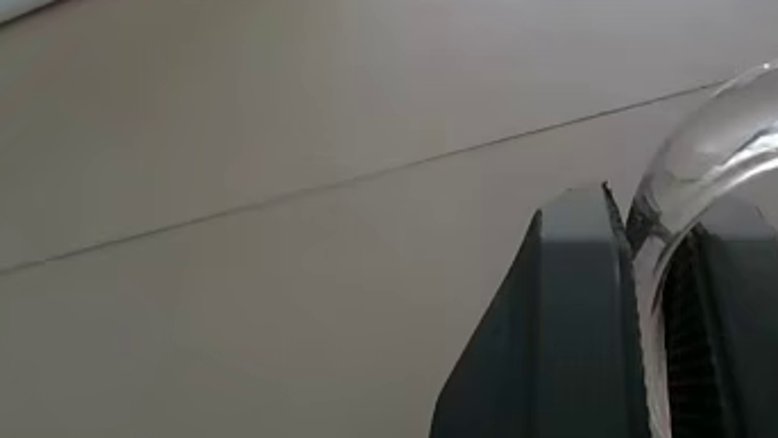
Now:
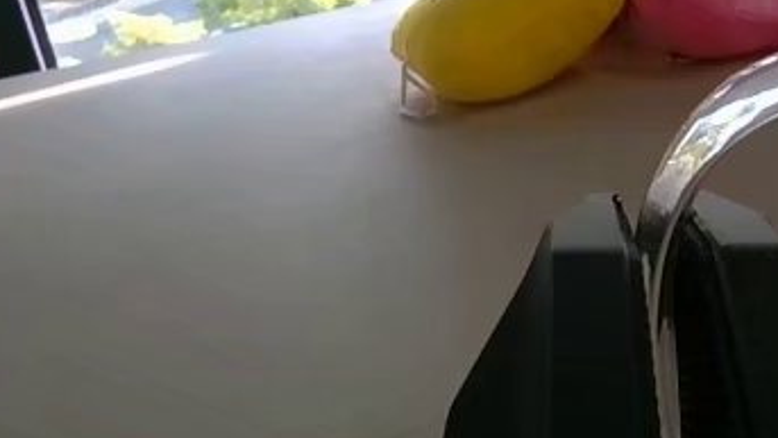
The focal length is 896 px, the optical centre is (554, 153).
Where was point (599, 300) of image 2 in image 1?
on the gripper
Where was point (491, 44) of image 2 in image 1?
out of view
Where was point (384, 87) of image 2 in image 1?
out of view
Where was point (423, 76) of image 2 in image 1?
out of view
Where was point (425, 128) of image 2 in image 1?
out of view
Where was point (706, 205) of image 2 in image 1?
on the gripper
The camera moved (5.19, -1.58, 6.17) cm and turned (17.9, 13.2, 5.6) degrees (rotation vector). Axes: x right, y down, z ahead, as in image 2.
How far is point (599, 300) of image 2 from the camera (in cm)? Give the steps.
Match in image 1: it moves with the camera, so can't triangulate
Estimated depth ≈ 7.3 cm
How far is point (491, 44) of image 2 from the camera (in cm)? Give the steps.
Match in image 1: out of view, so can't triangulate
Estimated depth ≈ 36.2 cm
